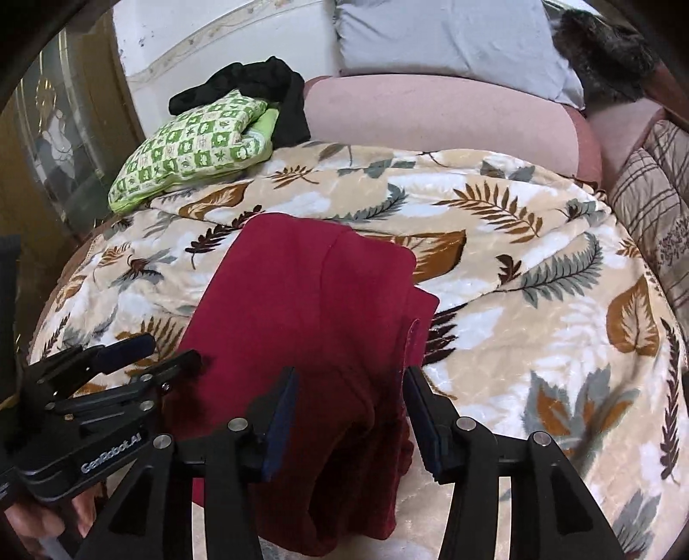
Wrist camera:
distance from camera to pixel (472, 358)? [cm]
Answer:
Close to 20.7 centimetres.
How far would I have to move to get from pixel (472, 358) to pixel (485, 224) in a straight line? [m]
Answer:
Around 0.215 metres.
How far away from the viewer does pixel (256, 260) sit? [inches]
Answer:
Its depth is about 8.8 inches.
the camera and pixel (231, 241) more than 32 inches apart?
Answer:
No
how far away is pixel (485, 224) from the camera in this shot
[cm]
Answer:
Approximately 32.4 centimetres.
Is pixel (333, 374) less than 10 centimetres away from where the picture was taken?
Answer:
No
